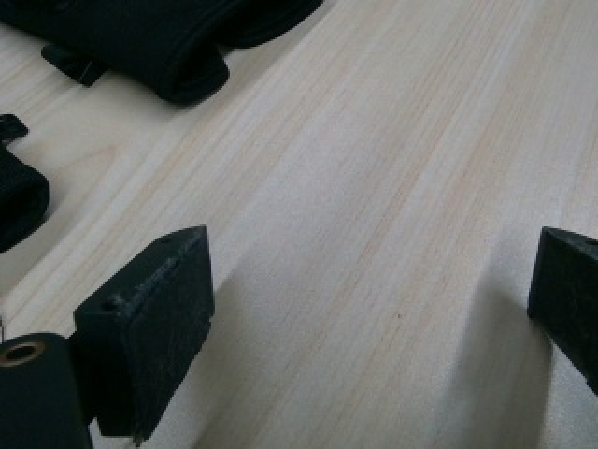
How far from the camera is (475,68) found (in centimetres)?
14.1

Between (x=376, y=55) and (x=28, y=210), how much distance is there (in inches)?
4.77

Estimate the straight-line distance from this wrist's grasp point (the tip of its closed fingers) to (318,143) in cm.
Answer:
4.0

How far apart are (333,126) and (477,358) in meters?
0.081

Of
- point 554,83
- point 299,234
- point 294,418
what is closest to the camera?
point 294,418

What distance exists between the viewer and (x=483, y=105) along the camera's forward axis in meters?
0.133

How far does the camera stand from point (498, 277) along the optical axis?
0.105 meters

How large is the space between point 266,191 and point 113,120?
6.0cm

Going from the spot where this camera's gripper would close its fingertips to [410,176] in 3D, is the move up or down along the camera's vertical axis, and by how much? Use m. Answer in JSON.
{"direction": "up", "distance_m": 0.022}

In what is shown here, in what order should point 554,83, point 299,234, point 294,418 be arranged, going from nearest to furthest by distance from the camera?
1. point 294,418
2. point 299,234
3. point 554,83

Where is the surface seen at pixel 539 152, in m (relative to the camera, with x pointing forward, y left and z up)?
(0.122, -0.077, 0.023)

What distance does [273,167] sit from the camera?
0.127 meters

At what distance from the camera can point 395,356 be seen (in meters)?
0.098

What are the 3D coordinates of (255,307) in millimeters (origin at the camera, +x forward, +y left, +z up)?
(106, 11, -21)

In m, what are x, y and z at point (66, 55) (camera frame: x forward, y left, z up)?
(0.145, 0.079, 0.058)

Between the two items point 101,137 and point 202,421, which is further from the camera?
point 101,137

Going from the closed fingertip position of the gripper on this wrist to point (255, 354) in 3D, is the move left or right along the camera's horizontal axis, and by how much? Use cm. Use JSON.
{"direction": "left", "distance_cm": 3.1}

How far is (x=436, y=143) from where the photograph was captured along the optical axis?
127 millimetres

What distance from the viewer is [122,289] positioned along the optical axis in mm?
66

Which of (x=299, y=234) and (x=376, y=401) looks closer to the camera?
(x=376, y=401)

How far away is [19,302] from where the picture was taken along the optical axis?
0.112 meters

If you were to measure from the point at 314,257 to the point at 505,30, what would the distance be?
119 mm

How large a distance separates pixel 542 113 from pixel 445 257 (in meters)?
0.066

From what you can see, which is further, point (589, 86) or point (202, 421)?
point (589, 86)

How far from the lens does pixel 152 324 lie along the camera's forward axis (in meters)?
0.067

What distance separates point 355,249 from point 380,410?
41 mm

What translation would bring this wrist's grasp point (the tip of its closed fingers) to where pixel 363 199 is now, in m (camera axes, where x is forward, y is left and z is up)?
(0.007, 0.001, 0.015)
